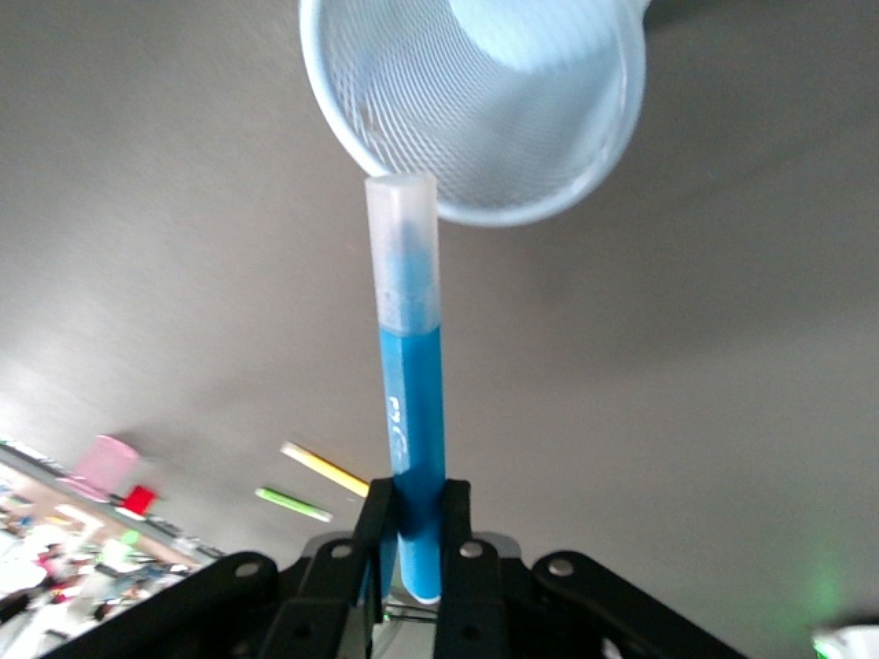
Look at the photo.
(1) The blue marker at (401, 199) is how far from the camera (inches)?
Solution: 4.3 inches.
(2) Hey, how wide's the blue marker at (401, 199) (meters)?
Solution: 0.014 meters.
